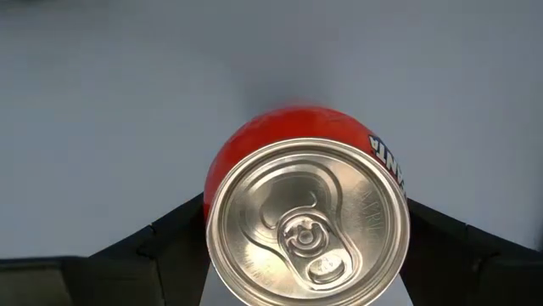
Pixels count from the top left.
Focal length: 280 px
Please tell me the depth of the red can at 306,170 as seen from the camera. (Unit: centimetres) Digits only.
7.7
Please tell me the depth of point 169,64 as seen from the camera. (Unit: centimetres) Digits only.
23.4
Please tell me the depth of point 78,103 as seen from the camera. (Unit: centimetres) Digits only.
25.0
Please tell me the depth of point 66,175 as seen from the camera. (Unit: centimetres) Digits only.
28.2
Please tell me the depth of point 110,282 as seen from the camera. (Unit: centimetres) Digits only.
4.6
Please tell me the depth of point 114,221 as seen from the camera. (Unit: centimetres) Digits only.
30.5
